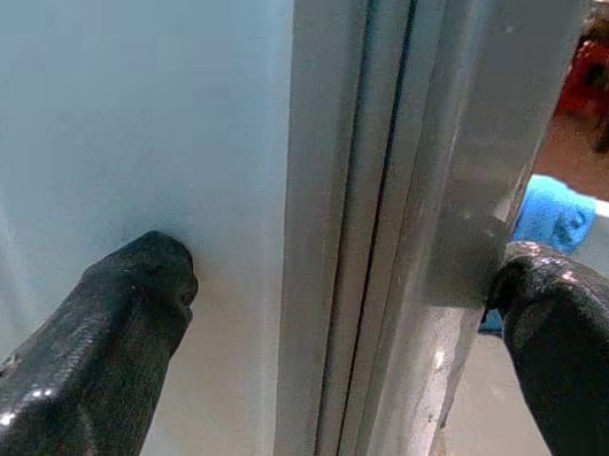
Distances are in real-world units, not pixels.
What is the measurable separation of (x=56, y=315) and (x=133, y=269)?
0.01 meters

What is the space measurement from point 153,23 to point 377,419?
10.7 centimetres

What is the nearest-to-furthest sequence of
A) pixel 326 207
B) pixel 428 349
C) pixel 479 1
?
pixel 479 1
pixel 326 207
pixel 428 349

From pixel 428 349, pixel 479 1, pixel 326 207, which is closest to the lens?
pixel 479 1

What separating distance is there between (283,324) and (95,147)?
0.05 m

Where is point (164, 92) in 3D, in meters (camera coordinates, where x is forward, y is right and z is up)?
(0.084, -0.025, 0.024)

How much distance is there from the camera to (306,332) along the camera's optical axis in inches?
4.19

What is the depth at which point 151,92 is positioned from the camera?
8.4 cm

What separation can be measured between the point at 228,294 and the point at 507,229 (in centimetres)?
6.1

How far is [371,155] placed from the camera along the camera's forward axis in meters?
0.08

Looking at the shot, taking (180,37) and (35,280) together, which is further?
(35,280)

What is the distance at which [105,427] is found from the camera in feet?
0.21

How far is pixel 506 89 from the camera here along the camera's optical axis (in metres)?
0.07

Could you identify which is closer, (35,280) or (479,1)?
(479,1)

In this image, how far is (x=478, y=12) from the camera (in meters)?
0.07

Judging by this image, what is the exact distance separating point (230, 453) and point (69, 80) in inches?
4.43

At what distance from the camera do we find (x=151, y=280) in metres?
0.08

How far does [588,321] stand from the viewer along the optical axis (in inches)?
2.81

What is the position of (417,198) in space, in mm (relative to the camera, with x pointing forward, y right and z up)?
(83, 20, 5)

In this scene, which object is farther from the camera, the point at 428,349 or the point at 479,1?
the point at 428,349

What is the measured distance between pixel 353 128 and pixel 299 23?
0.063 ft

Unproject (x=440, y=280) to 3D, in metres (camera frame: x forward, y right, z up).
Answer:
(0.094, 0.027, -0.011)

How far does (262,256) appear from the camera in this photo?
0.10m
